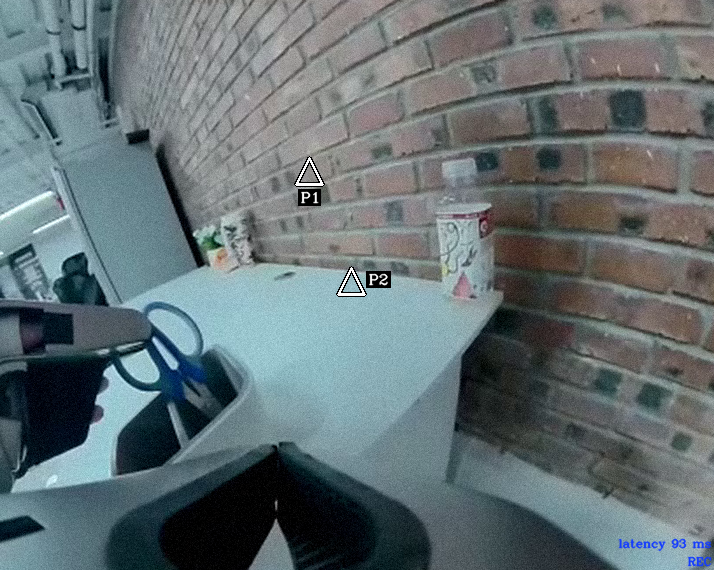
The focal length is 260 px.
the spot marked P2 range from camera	525 mm
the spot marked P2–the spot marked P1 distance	273 mm
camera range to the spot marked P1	580 mm
